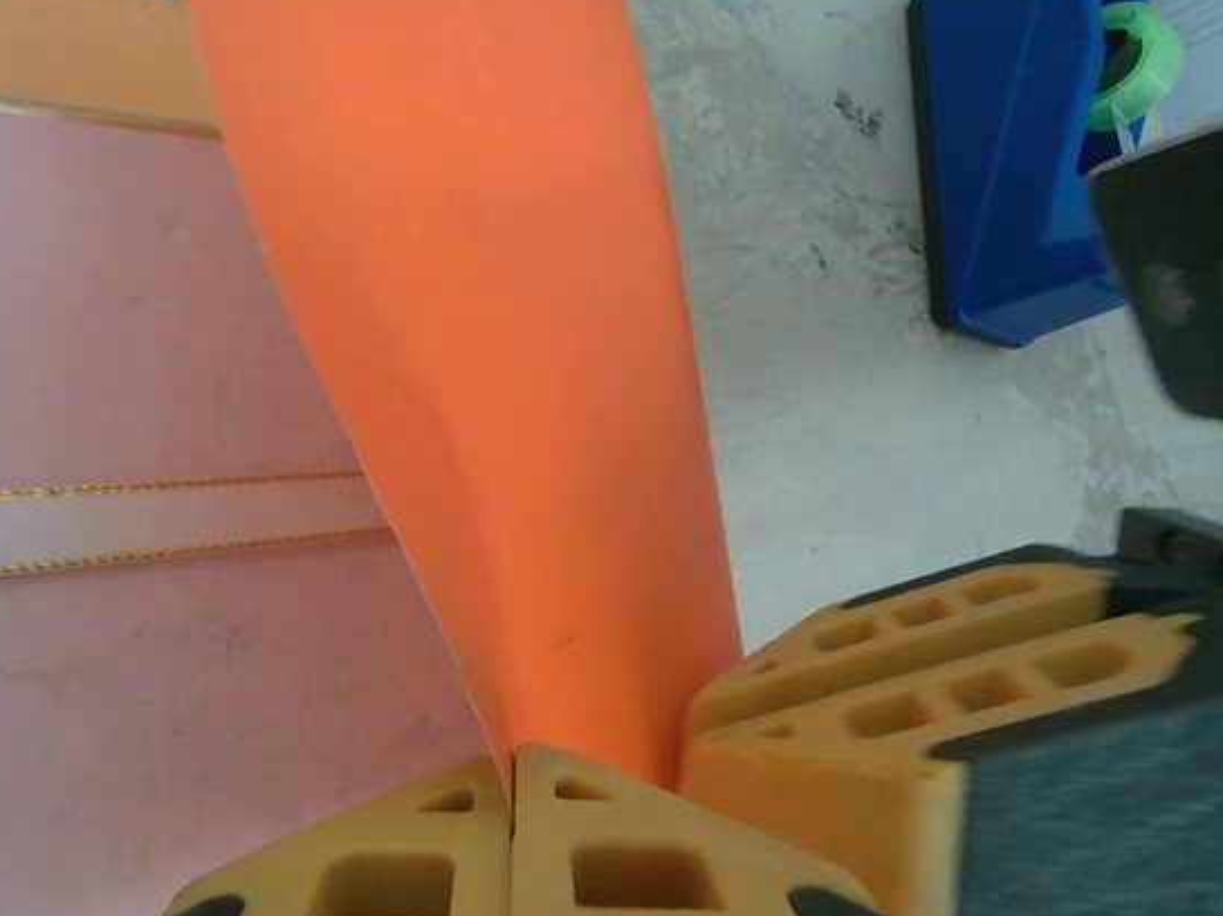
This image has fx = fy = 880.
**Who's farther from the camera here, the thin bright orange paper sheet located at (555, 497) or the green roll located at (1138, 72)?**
green roll

